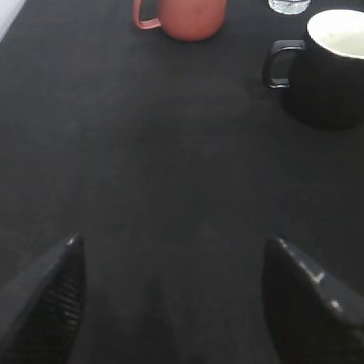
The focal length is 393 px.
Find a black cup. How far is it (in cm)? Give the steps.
Location: (340, 68)
Edges: (303, 121), (348, 10)
Size in the image = √((348 - 303)² + (121 - 10)²) = 120 px
True size ≈ 11.8 cm
Depth = focal length · true size / size in the image = 393 · 11.8 / 120 = 38.6 cm
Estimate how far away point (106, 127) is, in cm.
39.8
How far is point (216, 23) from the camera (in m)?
0.500
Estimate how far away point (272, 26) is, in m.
0.533
